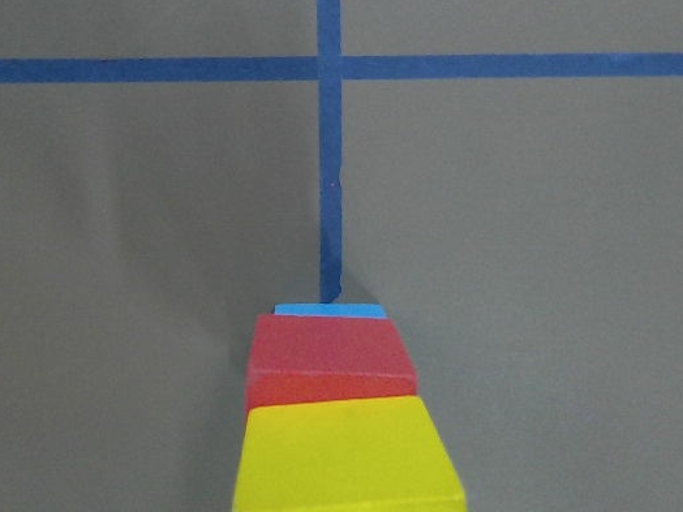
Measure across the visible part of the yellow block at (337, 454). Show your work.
True size ≈ 5.4 cm
Edges: (243, 454), (446, 454)
Size in the image = 446 - 243 = 203 px
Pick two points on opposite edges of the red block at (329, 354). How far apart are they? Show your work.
True size ≈ 5.2 cm
Edges: (249, 363), (404, 347)
Size in the image = √((404 - 249)² + (363 - 347)²) = 156 px
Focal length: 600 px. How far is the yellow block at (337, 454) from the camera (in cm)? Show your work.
Depth = focal length · true size / size in the image = 600 · 5.4 / 203 = 16.0 cm
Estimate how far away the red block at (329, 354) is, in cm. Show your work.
Depth = focal length · true size / size in the image = 600 · 5.2 / 156 = 20.0 cm
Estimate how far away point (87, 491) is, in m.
0.286
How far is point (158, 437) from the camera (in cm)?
28.3
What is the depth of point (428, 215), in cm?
27.2
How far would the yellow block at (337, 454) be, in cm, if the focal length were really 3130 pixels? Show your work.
Depth = focal length · true size / size in the image = 3130 · 5.4 / 203 = 83.3 cm
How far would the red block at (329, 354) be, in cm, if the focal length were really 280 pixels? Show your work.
Depth = focal length · true size / size in the image = 280 · 5.2 / 156 = 9.3 cm
